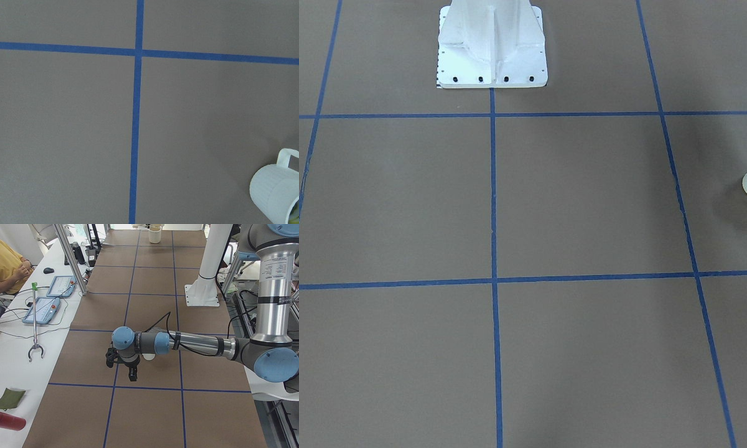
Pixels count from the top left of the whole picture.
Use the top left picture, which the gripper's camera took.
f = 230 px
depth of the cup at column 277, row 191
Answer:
300 mm
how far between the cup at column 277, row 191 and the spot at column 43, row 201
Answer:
329 mm
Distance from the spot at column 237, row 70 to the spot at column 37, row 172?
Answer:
334 mm
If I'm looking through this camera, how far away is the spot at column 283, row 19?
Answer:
345 mm
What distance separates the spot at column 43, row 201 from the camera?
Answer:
350 mm
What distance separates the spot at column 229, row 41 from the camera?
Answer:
344 mm
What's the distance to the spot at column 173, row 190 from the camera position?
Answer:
360 mm
